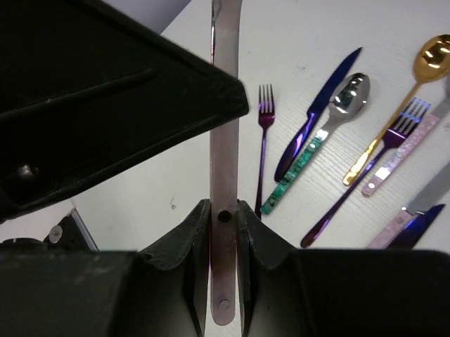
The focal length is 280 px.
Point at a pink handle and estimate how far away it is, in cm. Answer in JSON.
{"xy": [419, 133], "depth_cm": 30.5}
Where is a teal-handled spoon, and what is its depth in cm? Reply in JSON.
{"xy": [350, 95], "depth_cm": 33.2}
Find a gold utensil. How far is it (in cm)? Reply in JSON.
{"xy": [432, 63], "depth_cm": 31.5}
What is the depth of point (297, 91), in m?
0.386
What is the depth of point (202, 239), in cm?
9.8
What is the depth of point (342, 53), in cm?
37.7
